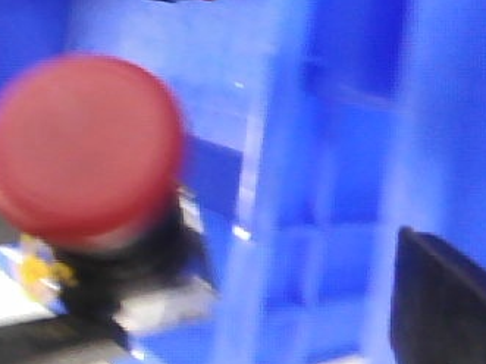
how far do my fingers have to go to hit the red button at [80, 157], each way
left by 2 cm, up by 2 cm, forward by 2 cm
